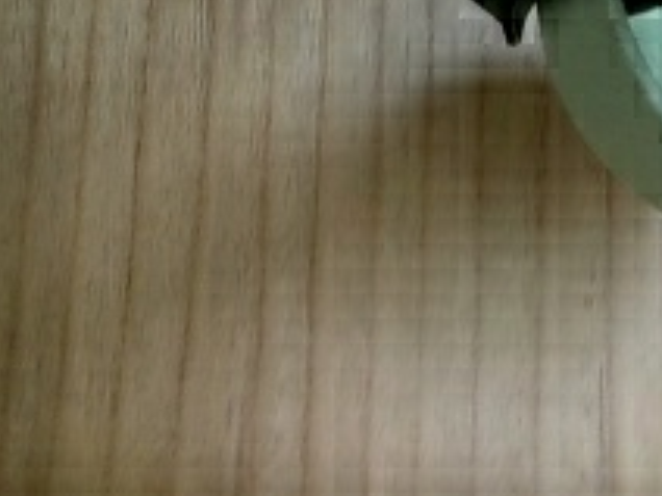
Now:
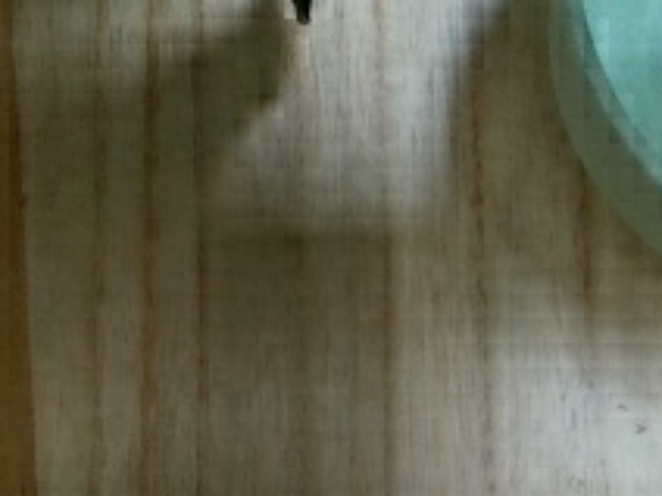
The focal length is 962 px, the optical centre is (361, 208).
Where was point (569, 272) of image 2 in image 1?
[168, 373]
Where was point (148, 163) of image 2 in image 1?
out of view
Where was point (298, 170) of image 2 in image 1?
[15, 293]
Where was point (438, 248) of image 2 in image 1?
[93, 350]
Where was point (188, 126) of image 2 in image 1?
out of view
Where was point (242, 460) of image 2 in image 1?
out of view
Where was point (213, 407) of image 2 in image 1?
out of view
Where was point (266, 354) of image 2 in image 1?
out of view
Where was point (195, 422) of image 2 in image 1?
out of view
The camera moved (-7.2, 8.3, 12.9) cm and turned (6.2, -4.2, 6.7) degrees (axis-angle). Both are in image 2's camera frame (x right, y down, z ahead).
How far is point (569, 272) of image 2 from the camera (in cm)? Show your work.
In image 1: (168, 373)
Lens distortion: small
With the camera's turn undone = (168, 373) rotated by (-6.2, 4.2, -6.7) degrees = (263, 498)
Parallax in x = 263 − 569 = -306 px
Pixels from centre = 263 − 361 = -98 px
Depth = (focal length × move right − pixels from centre × move ahead) / parallax = (962 × (-7.2) − (-98) × 12.9) / (-306) = (-6926.4 − (-1264.2)) / (-306) = -5662.2 / (-306) = 18.5 cm
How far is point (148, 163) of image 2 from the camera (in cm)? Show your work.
In image 1: out of view, so can't triangulate
Depth by eye ≈ 19.5 cm
